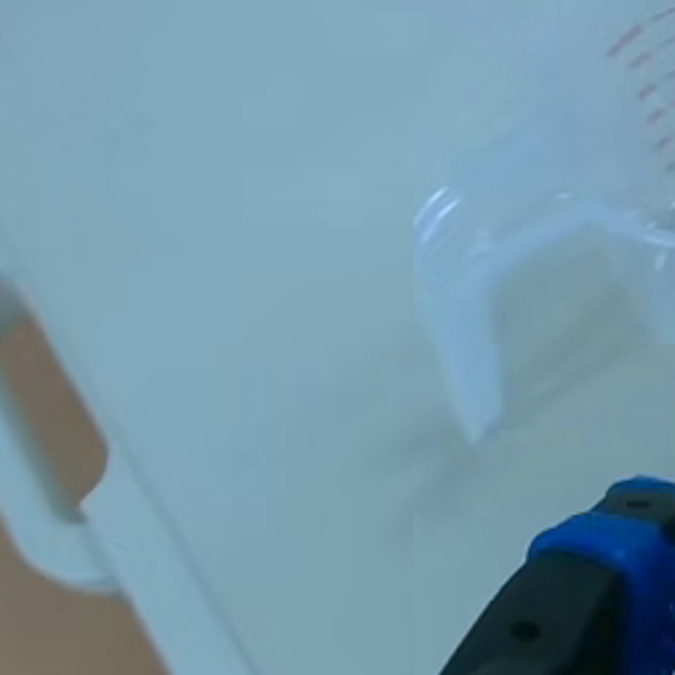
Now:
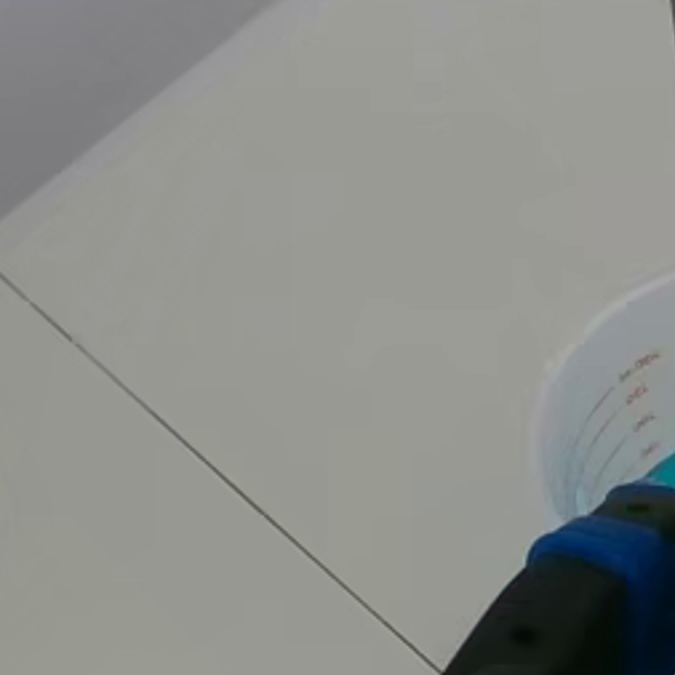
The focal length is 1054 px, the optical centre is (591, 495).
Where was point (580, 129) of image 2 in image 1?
out of view
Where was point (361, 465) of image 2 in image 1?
out of view
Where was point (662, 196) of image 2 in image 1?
out of view
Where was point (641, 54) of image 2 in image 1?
out of view
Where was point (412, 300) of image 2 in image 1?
out of view
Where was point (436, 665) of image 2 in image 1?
out of view
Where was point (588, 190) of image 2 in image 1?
out of view
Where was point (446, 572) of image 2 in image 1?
out of view
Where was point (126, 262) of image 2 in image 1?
out of view
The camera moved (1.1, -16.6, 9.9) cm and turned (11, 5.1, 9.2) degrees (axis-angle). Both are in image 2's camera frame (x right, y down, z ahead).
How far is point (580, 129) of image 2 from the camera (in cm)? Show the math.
Match in image 1: out of view, so can't triangulate
Depth by eye ~ 39.1 cm
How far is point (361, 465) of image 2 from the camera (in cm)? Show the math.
Match in image 1: out of view, so can't triangulate
Depth by eye ~ 33.4 cm
